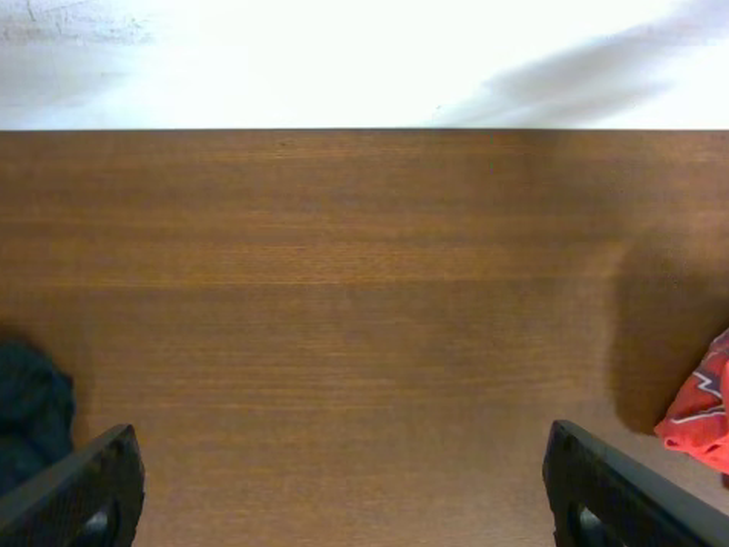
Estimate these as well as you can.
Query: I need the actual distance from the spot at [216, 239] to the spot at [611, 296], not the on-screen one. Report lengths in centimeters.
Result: around 35.2 cm
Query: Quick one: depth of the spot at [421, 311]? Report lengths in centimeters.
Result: around 42.8 cm
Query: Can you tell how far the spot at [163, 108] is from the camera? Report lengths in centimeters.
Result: around 42.1 cm
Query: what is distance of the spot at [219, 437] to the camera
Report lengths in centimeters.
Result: around 38.7 cm
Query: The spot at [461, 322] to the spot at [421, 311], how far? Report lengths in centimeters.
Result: around 3.5 cm
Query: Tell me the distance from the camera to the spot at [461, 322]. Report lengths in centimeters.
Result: around 42.9 cm
